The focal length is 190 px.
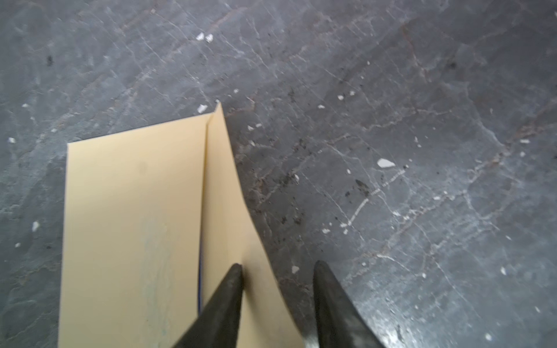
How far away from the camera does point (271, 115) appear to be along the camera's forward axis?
0.128 meters

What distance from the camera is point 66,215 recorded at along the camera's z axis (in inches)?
5.19

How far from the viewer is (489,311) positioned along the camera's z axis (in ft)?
0.318

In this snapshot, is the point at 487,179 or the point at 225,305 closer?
the point at 225,305

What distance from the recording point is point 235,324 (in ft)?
0.259

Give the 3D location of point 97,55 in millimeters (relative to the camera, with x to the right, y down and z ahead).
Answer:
(-143, -81, 153)

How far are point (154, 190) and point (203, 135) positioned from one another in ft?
0.152

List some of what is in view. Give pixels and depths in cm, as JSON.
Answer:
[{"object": "letter", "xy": [199, 283], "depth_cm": 11.3}, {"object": "floor", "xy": [392, 120], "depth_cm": 11.8}, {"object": "envelope", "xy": [130, 226], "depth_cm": 12.5}]

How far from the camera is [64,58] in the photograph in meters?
0.157

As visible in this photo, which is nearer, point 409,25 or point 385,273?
point 385,273

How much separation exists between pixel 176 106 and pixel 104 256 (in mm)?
102

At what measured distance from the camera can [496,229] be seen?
4.03 inches

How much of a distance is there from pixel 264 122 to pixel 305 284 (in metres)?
0.094

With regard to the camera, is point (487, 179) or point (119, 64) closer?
point (487, 179)

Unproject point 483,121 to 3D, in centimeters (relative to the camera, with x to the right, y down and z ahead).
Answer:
(11.9, -2.3, 11.2)

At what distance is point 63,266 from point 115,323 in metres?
0.052

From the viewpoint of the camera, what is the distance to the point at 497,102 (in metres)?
0.113

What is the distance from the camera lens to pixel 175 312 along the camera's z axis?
0.112m
